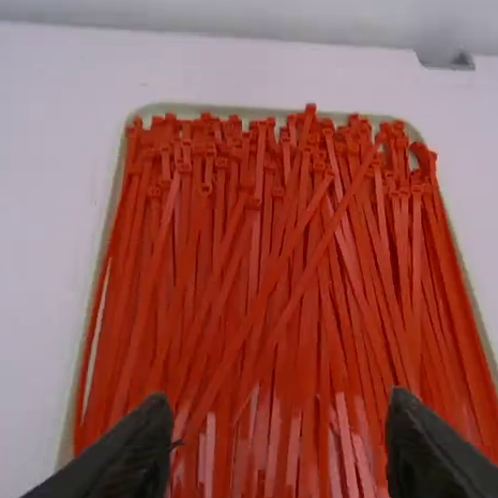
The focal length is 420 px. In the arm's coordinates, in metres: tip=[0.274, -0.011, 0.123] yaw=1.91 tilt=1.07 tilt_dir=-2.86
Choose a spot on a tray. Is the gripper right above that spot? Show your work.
Tray: at (95, 272)
Going straight down, the gripper lands at: (253, 490)
Error right in the image ≈ -0.106 m
Error up in the image ≈ 0.123 m
Image right, in the arm's axes = (cos(yaw), sin(yaw)) = (cos(1.91), sin(1.91)) = (-0.333, 0.943)
Image up, in the arm's axes = (-sin(yaw), cos(yaw)) = (-0.943, -0.333)
Move = error right · image right + error up · image up = -0.106 · (-0.333, 0.943) + 0.123 · (-0.943, -0.333) = (-0.081, -0.141) m
Goal = tip + move = (0.274, -0.011) + (-0.081, -0.141) = (0.193, -0.152) m
Distance to move = √((-0.081)² + (-0.141)²) = 0.163 m
Lined up (within 0.02 m)? 0.163 ≥ 0.02, so no
